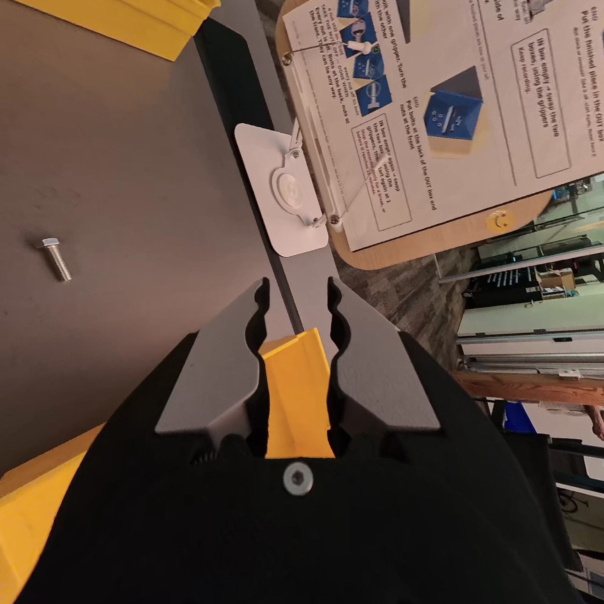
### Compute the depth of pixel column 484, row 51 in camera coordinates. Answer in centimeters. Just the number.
24.9

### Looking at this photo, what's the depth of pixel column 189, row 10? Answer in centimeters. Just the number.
28.1

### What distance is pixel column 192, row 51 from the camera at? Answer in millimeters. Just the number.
369

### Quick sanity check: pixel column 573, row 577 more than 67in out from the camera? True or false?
true

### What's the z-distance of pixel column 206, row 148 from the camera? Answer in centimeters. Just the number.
36.2

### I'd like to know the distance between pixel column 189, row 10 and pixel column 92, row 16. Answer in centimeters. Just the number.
9.9

